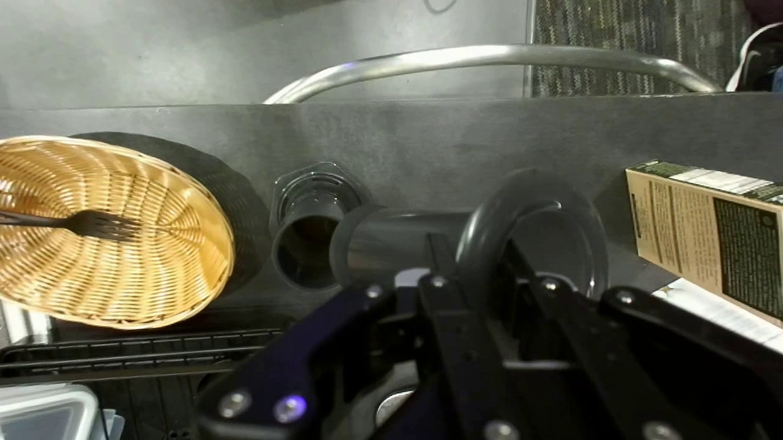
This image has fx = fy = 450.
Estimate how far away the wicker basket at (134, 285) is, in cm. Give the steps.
Physical span ≈ 15.6 cm
Edges: (117, 146), (117, 328)
Span in pixels = 328 - 146 = 182 px
Depth = focal length · physical span / span in pixels = 450 · 15.6 / 182 = 38.6 cm
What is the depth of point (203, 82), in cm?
113.3
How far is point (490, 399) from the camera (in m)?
0.075
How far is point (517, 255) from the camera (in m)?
0.150
